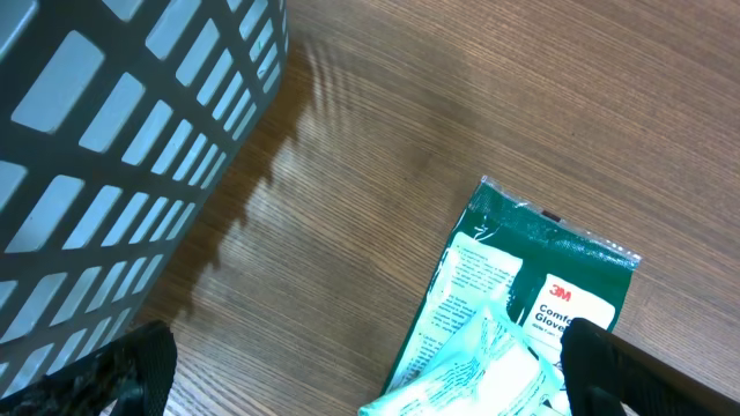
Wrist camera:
the grey lattice basket at <140, 79> offset from gripper (L/R)	7.4cm left
